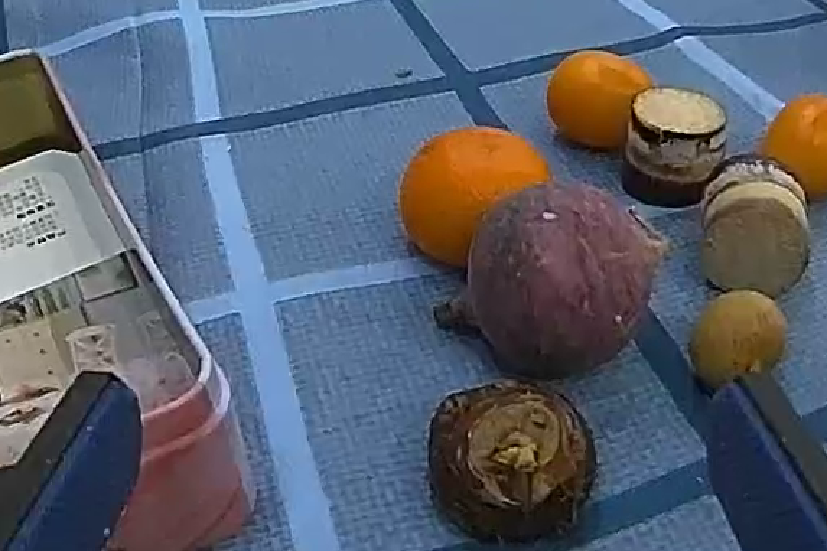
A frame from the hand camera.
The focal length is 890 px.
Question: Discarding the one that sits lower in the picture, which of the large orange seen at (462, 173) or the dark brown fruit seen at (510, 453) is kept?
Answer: the large orange

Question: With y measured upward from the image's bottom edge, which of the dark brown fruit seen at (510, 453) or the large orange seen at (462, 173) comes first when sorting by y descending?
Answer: the large orange

